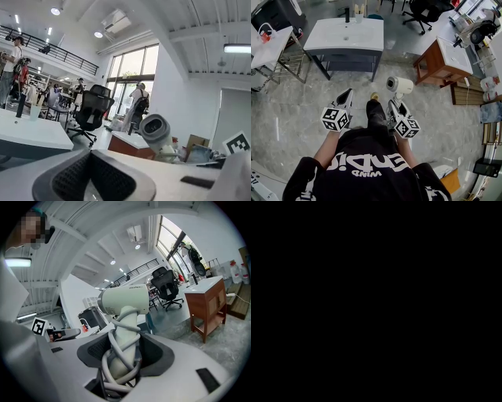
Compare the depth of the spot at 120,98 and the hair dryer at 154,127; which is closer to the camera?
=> The hair dryer at 154,127 is closer.
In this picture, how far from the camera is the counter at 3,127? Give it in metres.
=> About 0.25m from the camera.
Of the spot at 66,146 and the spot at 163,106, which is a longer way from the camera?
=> Probably the spot at 163,106.
